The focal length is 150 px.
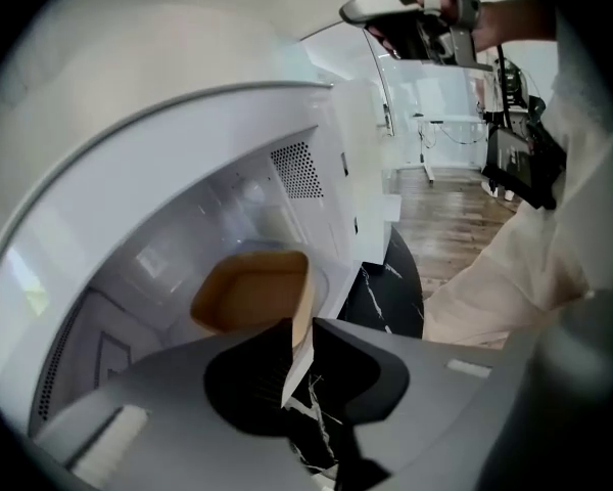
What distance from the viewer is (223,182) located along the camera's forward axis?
0.226 metres

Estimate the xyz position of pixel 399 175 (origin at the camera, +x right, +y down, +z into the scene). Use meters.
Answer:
(1.305, -0.975, 1.853)

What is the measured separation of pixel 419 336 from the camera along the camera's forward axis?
0.483 ft

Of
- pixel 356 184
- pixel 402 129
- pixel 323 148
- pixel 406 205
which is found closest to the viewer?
pixel 323 148

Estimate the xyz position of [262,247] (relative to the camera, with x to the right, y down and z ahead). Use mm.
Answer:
(-89, 3, 300)

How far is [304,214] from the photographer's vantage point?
0.176m

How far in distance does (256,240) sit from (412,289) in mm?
297

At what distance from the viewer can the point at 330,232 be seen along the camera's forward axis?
176 mm

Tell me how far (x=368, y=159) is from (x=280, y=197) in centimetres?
10.6

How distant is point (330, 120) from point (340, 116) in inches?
0.62

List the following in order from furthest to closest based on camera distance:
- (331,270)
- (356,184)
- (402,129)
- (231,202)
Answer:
(402,129) → (231,202) → (331,270) → (356,184)

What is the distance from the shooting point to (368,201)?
16.3 cm

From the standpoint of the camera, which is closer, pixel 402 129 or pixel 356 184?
pixel 356 184

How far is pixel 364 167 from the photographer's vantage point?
13.8cm

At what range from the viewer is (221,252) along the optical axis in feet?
1.063

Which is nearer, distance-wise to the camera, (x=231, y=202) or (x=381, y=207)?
(x=381, y=207)

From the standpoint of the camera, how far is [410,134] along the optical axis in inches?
63.21

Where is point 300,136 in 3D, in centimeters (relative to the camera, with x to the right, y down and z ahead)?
(-0.4, -8.9, 11.0)

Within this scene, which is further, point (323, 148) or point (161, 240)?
point (161, 240)

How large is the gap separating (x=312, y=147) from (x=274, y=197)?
3.43 inches

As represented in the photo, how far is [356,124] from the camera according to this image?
0.112 metres

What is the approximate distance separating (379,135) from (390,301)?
20.2cm
